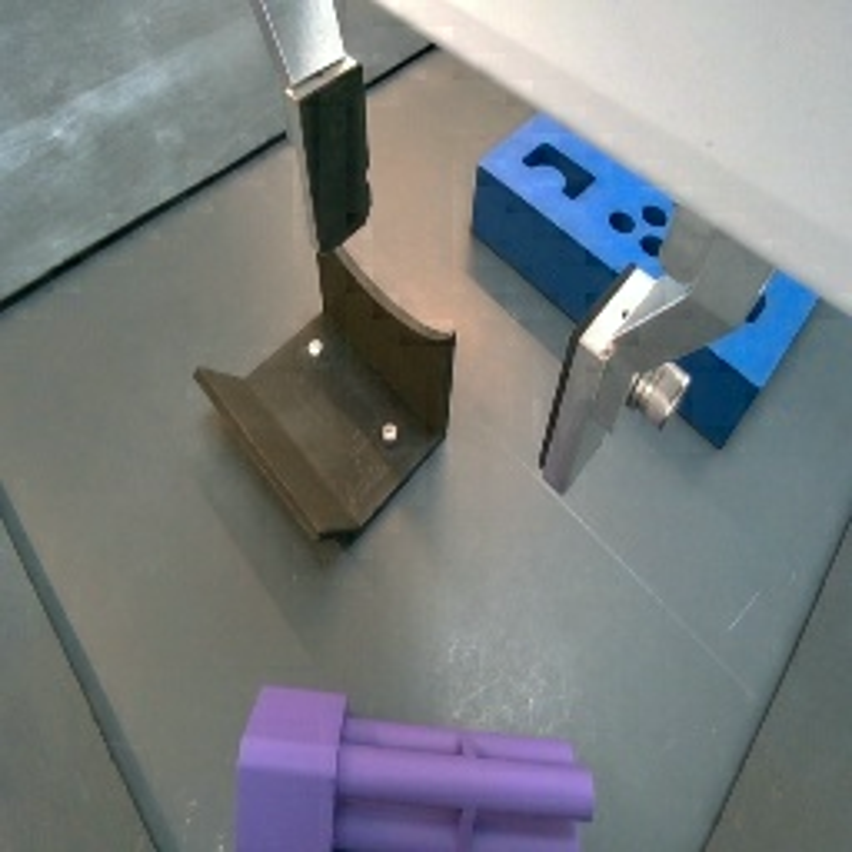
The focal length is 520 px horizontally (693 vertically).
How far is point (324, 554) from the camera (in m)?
0.305
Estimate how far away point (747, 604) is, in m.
0.297
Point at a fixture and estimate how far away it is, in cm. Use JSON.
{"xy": [337, 411], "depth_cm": 34.3}
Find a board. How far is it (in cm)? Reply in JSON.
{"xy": [564, 217], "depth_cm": 37.0}
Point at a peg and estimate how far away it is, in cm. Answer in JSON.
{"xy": [401, 783], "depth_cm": 21.8}
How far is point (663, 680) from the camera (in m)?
0.277
